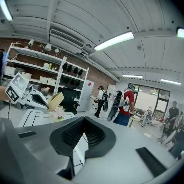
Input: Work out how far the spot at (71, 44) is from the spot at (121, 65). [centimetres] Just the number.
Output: 283.1
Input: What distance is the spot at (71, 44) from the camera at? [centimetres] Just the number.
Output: 160.3
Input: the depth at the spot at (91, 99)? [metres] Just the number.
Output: 2.993
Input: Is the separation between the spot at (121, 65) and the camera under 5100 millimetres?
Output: yes
